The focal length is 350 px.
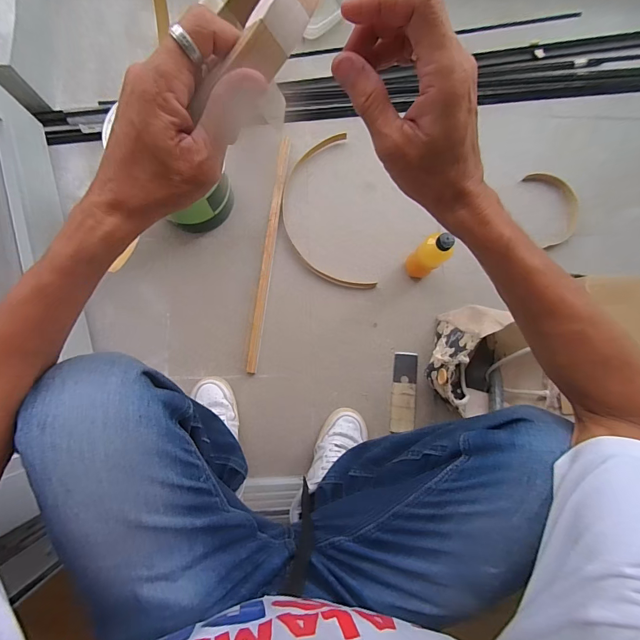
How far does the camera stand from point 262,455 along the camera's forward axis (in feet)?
2.348

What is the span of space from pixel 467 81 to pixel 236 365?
634 mm

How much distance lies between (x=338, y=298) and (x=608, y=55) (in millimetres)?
956

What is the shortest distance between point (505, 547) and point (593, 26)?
125.1cm

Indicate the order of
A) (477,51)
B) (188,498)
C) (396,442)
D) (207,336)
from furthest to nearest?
(477,51) → (207,336) → (396,442) → (188,498)

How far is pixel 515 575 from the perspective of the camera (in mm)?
313

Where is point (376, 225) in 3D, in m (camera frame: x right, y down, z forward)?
(0.126, -0.211, 0.785)

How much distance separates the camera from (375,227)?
785 mm

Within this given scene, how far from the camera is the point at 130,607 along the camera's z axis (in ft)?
0.982

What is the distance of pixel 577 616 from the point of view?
0.218m

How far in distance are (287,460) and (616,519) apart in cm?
57.4

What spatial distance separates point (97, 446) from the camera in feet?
0.789

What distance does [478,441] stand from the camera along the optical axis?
342mm

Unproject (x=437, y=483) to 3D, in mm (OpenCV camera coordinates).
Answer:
(119, 167, 358)

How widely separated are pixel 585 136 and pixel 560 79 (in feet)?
0.613

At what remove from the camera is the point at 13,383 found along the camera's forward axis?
239mm

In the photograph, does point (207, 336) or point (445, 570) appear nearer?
point (445, 570)

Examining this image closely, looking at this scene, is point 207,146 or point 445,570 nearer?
point 207,146

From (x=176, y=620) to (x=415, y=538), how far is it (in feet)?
0.785

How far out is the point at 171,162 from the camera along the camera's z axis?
209mm

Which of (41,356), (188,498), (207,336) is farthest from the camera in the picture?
(207,336)

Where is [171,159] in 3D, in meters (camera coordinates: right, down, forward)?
(-0.088, -0.095, 0.208)
